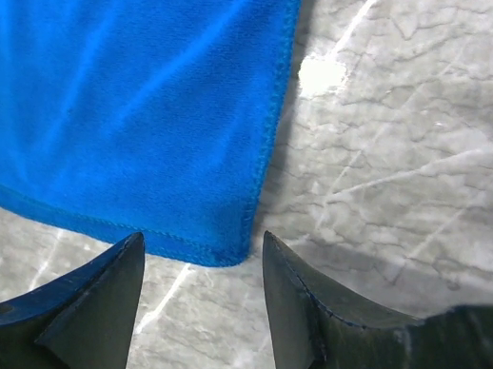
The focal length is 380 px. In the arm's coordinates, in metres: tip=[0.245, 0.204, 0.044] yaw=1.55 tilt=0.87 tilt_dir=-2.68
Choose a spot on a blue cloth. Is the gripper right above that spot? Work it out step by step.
Blue cloth: pixel (100, 104)
Spot straight below the gripper: (232, 231)
Gap right in the picture ≈ -0.076 m
Gap up in the picture ≈ 0.061 m
Picture right, in the arm's axes = (cos(yaw), sin(yaw)) = (cos(1.55), sin(1.55)) = (0.021, 1.000)
Picture up, in the arm's axes = (-sin(yaw), cos(yaw)) = (-1.000, 0.021)
Move = gap right · picture right + gap up · picture up = -0.076 · (0.021, 1.000) + 0.061 · (-1.000, 0.021) = (-0.063, -0.075) m
Goal = tip + move = (0.245, 0.204) + (-0.063, -0.075) = (0.182, 0.129) m
Distance to move = √((-0.063)² + (-0.075)²) = 0.098 m
Lined up (within 0.02 m)? 0.098 ≥ 0.02, so no
